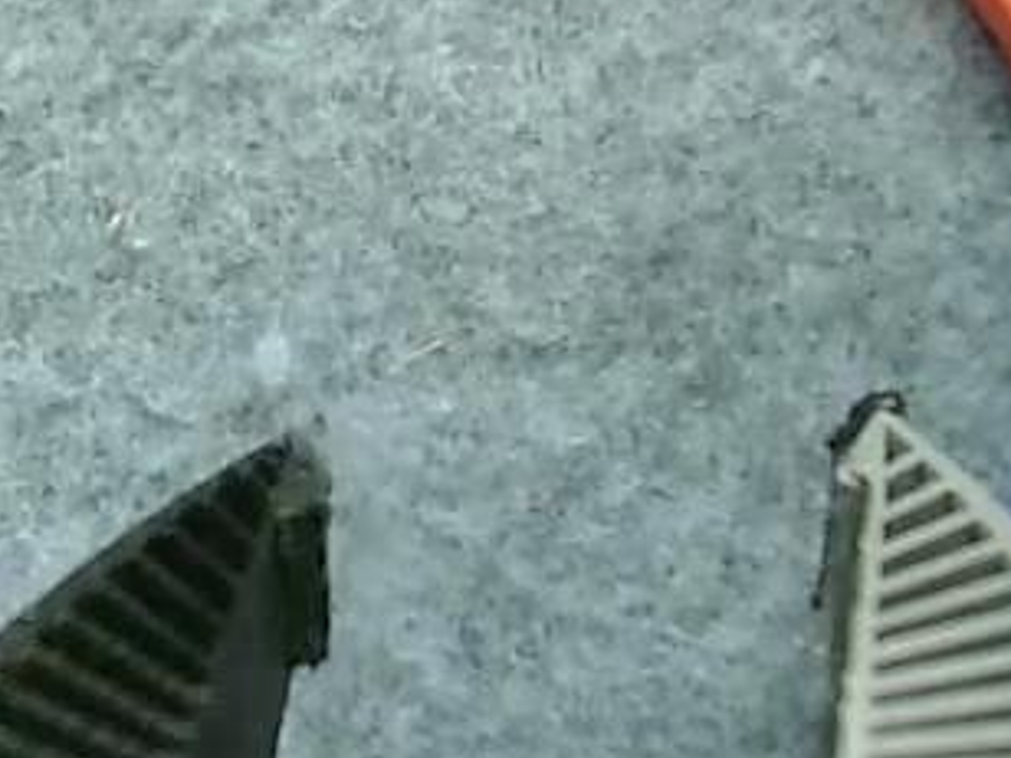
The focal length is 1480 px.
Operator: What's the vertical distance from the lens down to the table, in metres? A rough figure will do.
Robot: 0.15
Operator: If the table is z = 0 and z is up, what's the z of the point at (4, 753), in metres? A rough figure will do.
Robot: 0.06
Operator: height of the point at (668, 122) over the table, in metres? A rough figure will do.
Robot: 0.00
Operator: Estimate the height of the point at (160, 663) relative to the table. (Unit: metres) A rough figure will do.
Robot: 0.05
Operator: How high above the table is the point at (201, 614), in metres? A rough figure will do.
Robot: 0.05
